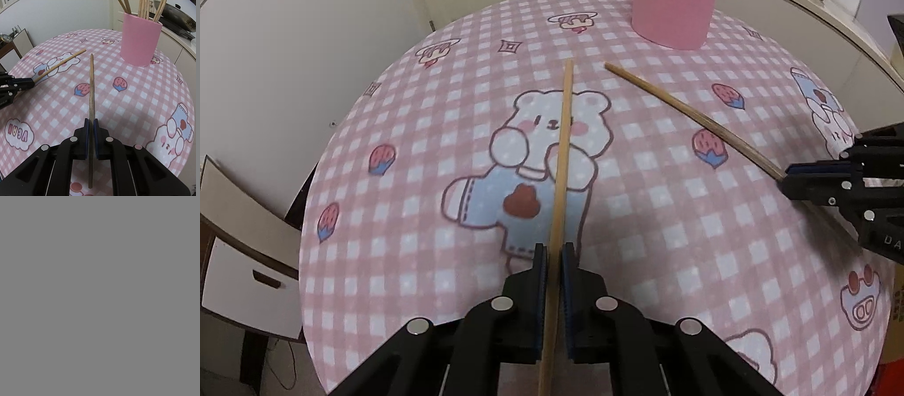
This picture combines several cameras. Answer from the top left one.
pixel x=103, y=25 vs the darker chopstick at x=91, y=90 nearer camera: The darker chopstick at x=91, y=90
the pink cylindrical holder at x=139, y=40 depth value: 13.7 cm
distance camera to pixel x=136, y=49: 15.6 cm
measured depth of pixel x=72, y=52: 22.0 cm
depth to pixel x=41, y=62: 21.0 cm
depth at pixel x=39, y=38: 104.1 cm
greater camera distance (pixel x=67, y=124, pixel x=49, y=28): Pixel x=49, y=28
